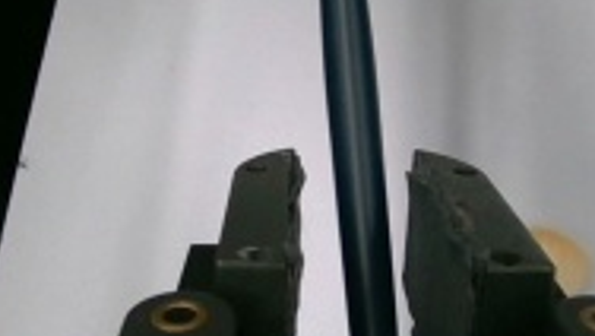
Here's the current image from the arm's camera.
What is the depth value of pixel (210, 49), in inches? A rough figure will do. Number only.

9

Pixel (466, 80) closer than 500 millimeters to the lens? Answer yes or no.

Yes.

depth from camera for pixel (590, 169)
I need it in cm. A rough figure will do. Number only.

23

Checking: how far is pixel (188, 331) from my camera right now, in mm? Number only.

66

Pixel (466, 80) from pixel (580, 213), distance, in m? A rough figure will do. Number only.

0.06

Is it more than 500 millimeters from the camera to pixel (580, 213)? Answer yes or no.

No.

